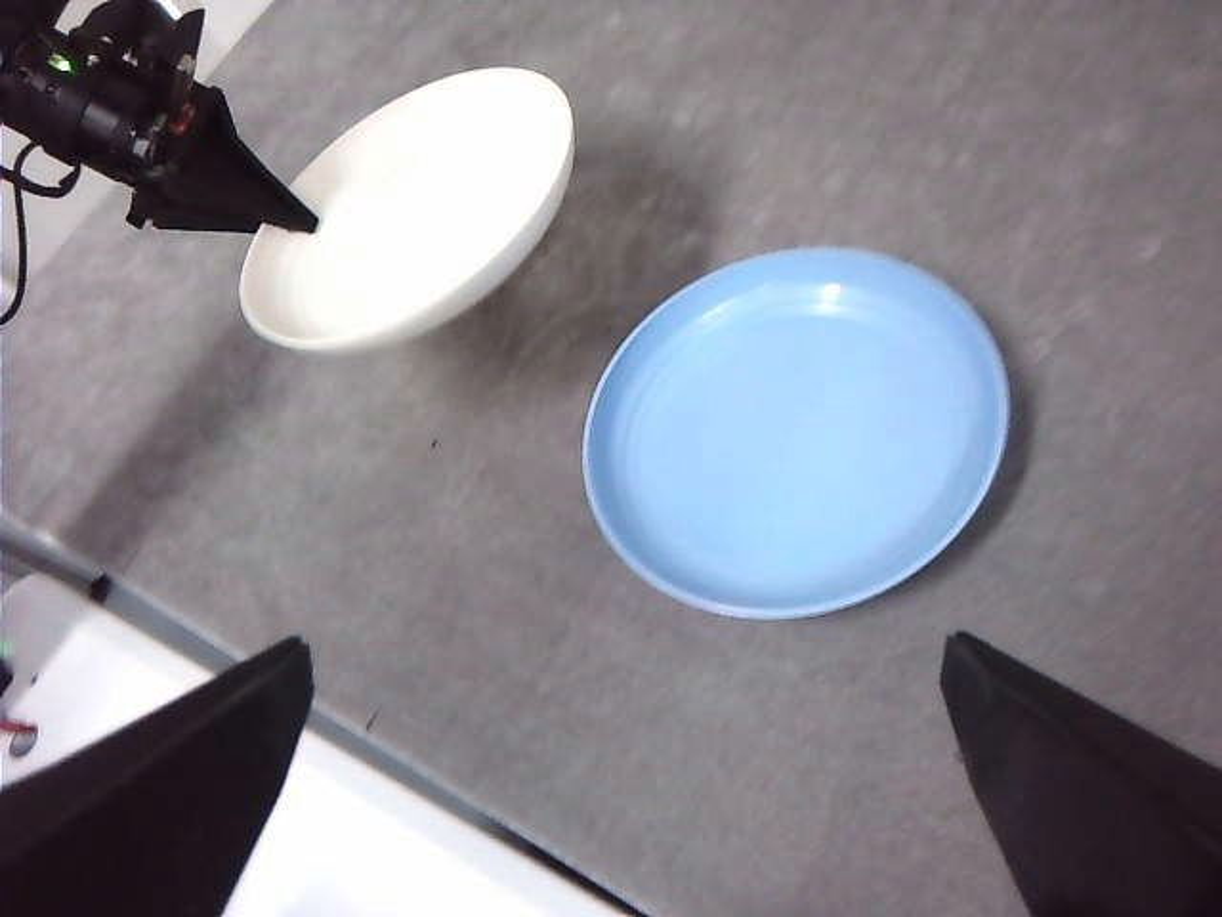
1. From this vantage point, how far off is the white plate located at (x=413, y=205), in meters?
~0.479 meters
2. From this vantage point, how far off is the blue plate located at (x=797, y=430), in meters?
~0.423 meters
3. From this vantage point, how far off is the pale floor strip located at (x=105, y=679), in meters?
~0.498 meters
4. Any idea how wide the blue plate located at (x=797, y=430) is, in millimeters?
~198 millimeters
